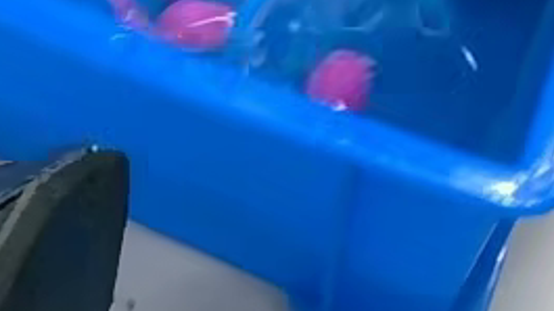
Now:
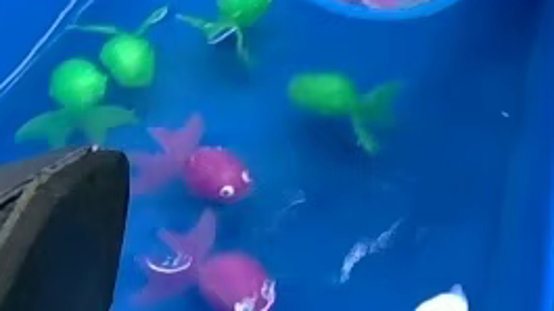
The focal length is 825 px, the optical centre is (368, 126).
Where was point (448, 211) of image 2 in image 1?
[481, 7]
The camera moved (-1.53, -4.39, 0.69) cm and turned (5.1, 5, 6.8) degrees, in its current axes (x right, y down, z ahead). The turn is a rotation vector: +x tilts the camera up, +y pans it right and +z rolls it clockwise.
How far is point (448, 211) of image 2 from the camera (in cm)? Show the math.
Match in image 1: (481, 7)
Lens distortion: small
Without the rotation = (481, 7) rotated by (-5.1, -5, -6.8) degrees = (397, 74)
Parallax in y = 74 - 211 = -137 px
Pixels from centre = 74 - 126 = -52 px
Depth = (focal length × move down - pixels from centre × move ahead) / parallax = (825 × (-4.39) - (-52) × 0.69) / (-137) = (-3621.75 - (-35.88)) / (-137) = -3585.87 / (-137) = 26.2 cm
